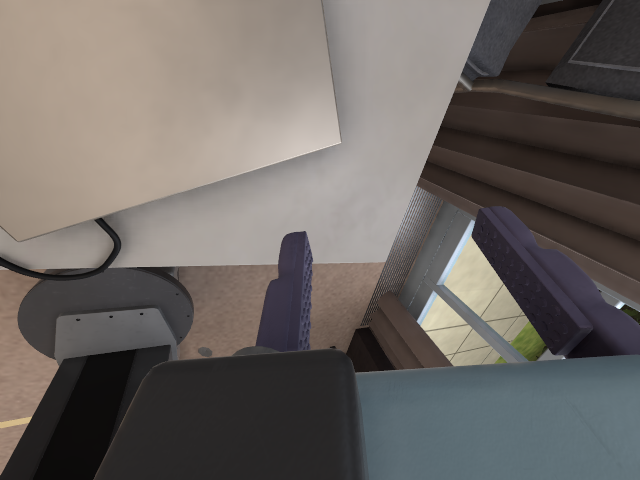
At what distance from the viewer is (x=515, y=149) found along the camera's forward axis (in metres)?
0.767

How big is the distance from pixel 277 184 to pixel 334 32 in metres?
0.122

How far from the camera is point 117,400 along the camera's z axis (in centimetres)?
71.3

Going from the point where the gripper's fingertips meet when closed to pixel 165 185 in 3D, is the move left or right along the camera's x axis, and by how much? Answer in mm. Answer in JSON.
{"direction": "left", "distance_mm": 105}

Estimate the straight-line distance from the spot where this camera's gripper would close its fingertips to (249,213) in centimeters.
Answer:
13.6

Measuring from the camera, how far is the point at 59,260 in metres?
0.204

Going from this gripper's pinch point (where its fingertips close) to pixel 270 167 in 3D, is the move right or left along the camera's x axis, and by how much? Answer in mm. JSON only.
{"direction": "left", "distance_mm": 39}

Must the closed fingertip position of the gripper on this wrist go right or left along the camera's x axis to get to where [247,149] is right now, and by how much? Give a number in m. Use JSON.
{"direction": "left", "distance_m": 0.049}

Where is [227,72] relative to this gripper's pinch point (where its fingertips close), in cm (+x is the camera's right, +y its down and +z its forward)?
(-5.4, -10.7, 4.1)

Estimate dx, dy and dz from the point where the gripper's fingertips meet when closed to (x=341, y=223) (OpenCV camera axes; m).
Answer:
(0.028, -0.020, 0.159)

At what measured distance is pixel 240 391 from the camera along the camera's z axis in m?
0.033

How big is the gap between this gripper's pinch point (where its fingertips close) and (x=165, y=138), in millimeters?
128

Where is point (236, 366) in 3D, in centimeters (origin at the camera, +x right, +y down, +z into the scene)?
(-1.2, 1.8, 3.6)

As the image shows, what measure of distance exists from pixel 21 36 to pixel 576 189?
0.890 m

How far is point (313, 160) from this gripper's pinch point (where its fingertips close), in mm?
135

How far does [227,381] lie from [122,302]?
0.952 m

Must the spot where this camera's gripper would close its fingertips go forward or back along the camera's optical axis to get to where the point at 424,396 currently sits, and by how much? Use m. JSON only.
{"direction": "back", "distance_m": 0.071}

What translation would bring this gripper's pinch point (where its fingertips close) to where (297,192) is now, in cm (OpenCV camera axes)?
(-1.7, -4.7, 12.4)

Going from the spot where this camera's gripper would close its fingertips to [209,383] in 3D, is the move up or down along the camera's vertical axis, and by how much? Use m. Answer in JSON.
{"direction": "down", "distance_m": 0.018}

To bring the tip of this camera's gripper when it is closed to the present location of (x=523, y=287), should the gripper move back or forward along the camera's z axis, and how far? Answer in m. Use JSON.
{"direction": "back", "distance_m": 0.035}
